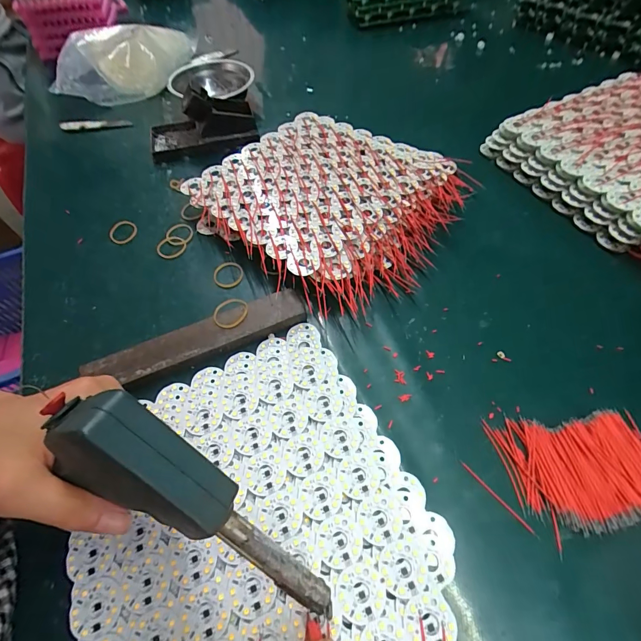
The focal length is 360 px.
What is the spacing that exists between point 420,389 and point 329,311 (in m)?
0.111

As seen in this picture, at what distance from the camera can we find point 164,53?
0.547m

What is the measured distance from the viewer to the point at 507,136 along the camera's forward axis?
44.9 centimetres

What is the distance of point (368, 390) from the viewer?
1.024 feet

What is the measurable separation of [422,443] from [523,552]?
9.2 cm

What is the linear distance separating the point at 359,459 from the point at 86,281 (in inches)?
13.08

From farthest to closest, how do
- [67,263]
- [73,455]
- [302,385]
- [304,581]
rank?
[67,263] > [302,385] > [304,581] > [73,455]

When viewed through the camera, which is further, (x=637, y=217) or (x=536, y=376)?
(x=637, y=217)

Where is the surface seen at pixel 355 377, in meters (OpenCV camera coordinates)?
(0.031, 0.050, 0.319)

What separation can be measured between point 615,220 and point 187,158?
0.508 metres

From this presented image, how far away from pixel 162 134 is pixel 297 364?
40.5 centimetres

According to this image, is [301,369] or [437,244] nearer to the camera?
[301,369]

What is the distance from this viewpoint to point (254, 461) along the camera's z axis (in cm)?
27.6

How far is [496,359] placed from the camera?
324mm

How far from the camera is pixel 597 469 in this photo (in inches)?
10.30

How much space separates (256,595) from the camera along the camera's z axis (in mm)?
231

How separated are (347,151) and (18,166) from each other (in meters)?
0.949

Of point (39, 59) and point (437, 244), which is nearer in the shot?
point (437, 244)

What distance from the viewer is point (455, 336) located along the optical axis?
1.107 ft

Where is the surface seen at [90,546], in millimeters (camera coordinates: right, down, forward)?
(-156, 152, 246)

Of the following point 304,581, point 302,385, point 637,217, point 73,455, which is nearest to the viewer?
point 73,455

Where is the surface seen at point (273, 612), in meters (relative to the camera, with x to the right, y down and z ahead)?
(-0.029, 0.182, 0.227)

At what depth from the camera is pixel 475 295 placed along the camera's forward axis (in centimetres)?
35.8
